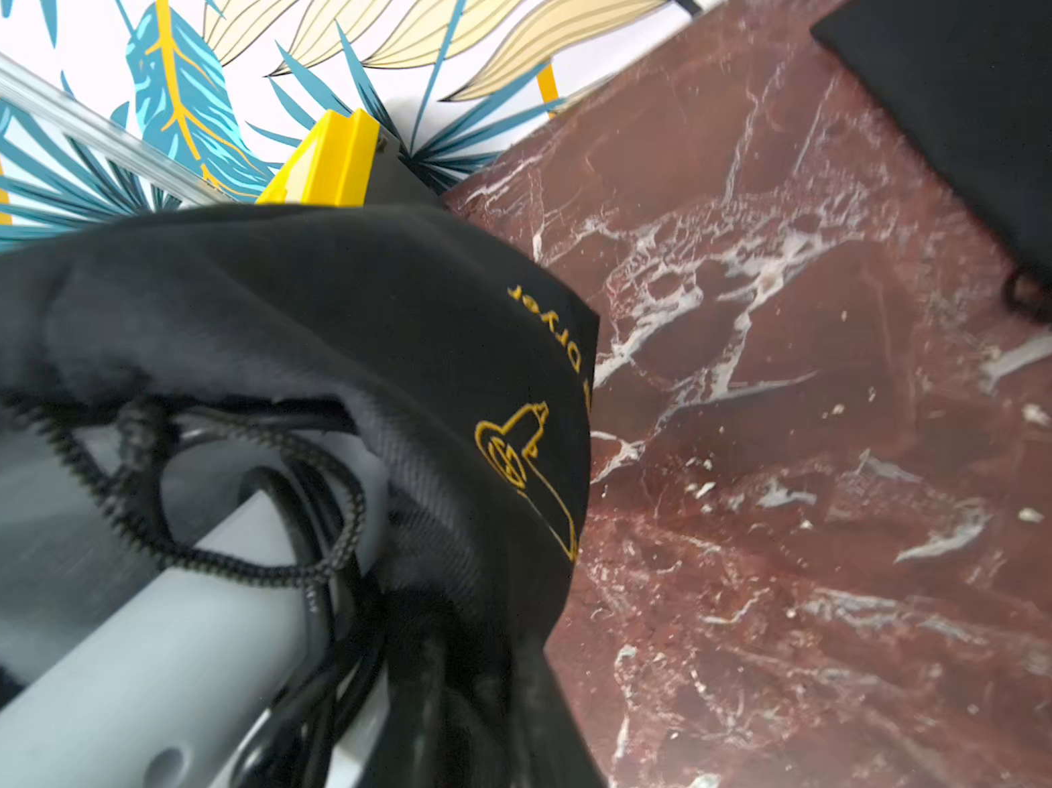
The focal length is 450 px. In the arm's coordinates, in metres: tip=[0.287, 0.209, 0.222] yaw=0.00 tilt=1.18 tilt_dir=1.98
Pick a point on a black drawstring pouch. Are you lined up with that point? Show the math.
Black drawstring pouch: at (1001, 82)
Where the gripper would land, going straight down: (765, 679)
Error right in the picture ≈ 0.185 m
Error up in the picture ≈ 0.242 m
Picture right, in the arm's axes = (cos(yaw), sin(yaw)) = (cos(0.00), sin(0.00)) = (1.000, 0.000)
Picture up, in the arm's axes = (-sin(yaw), cos(yaw)) = (0.000, 1.000)
Move = error right * picture right + error up * picture up = 0.185 * (1.000, 0.000) + 0.242 * (0.000, 1.000) = (0.185, 0.242) m
Target = tip + move = (0.287, 0.209) + (0.185, 0.242) = (0.472, 0.451) m
Distance to move = sqrt(0.185^2 + 0.242^2) = 0.305 m
Lined up (within 0.02 m)? 0.305 >= 0.02, so no
